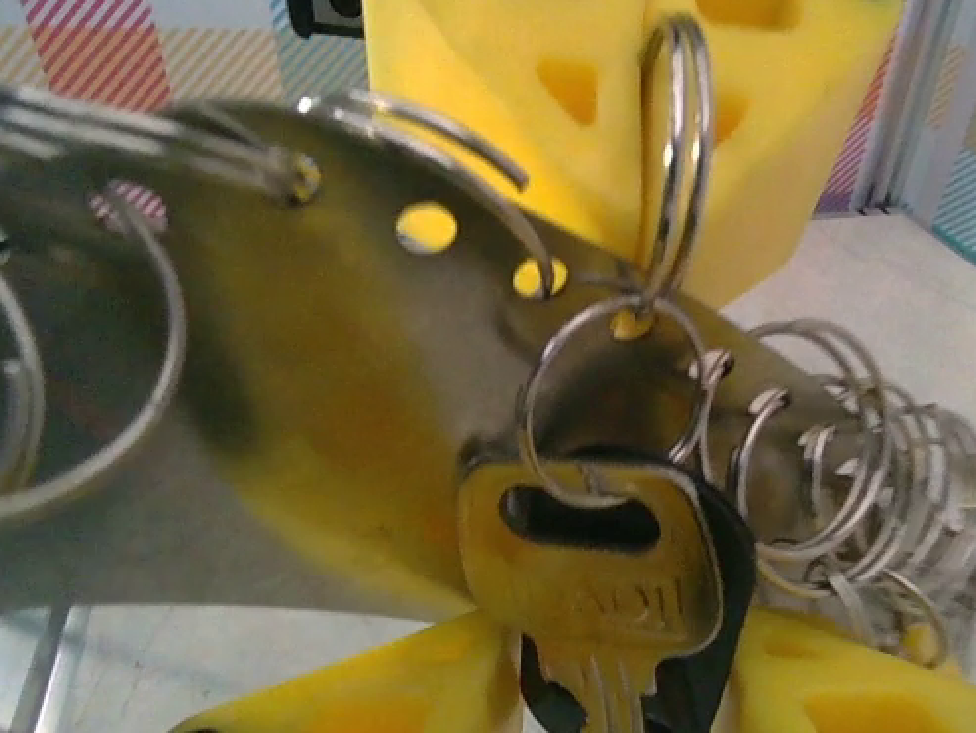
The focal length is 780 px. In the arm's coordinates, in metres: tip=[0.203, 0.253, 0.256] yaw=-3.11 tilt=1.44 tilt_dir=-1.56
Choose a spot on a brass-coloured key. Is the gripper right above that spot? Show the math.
Brass-coloured key: at (610, 601)
Going straight down, the gripper lands at: (617, 648)
Gap right in the picture ≈ -0.002 m
Gap up in the picture ≈ -0.010 m (as if seen from straight overhead; perspective puts the point's pixel above the landing spot)
Picture right, in the arm's axes = (cos(yaw), sin(yaw)) = (cos(-3.11), sin(-3.11)) = (-1.000, -0.032)
Picture up, in the arm's axes = (-sin(yaw), cos(yaw)) = (0.032, -1.000)
Move = gap right × picture right + gap up × picture up = -0.002 × (-1.000, -0.032) + (-0.010) × (0.032, -1.000) = (0.002, 0.010) m
Goal = tip + move = (0.203, 0.253) + (0.002, 0.010) = (0.205, 0.263) m
Distance to move = √(0.002² + 0.010²) = 0.010 m
Lined up (within 0.02 m)? 0.010 < 0.02, so yes
